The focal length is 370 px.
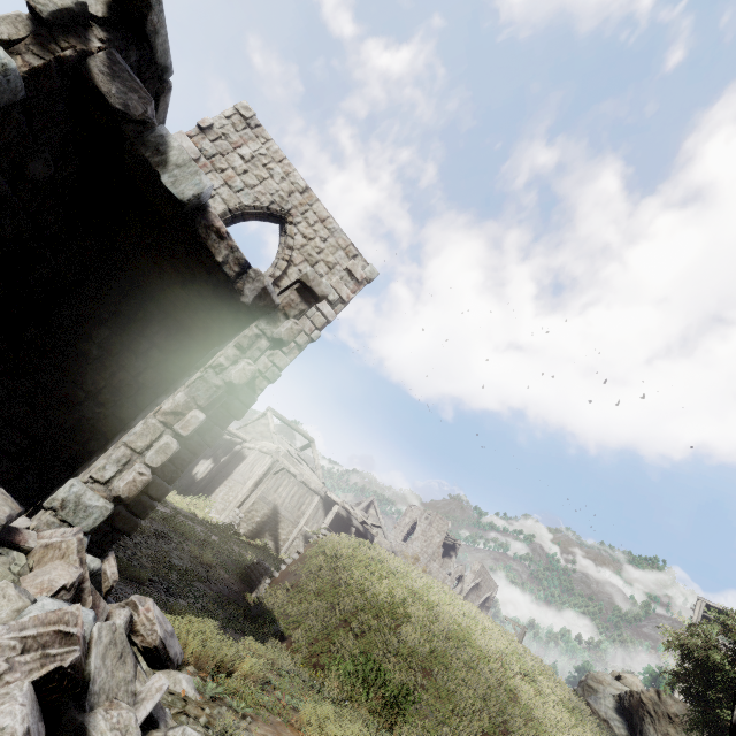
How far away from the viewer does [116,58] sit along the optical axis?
356 centimetres

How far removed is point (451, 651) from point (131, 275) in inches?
409

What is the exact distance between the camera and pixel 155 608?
12.3ft

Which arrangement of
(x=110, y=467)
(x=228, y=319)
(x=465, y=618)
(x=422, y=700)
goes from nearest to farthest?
(x=110, y=467)
(x=228, y=319)
(x=422, y=700)
(x=465, y=618)

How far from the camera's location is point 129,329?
831 centimetres

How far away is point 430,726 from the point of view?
6031mm

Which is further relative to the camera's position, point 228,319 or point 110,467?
point 228,319

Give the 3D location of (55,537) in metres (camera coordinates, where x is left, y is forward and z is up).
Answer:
(2.68, 3.16, -1.46)

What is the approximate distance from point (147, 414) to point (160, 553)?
847 centimetres

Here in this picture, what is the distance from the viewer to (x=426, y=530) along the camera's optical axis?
38.8 metres

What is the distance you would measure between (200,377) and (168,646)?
2.85 meters

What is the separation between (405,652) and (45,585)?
696 cm

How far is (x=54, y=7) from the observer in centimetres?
315

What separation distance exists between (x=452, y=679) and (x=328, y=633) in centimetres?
283

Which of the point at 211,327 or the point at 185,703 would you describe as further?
the point at 211,327

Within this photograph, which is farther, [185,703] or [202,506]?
[202,506]

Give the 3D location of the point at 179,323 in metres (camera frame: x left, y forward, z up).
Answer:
(4.35, 8.52, 1.03)

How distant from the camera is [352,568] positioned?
33.9ft

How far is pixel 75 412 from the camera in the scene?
7.70m

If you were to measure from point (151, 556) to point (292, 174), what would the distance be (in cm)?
1166

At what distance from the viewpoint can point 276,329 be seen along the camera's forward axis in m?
5.18

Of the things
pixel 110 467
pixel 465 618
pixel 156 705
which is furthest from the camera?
pixel 465 618

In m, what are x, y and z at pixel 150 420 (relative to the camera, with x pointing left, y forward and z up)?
(2.69, 4.55, -0.65)
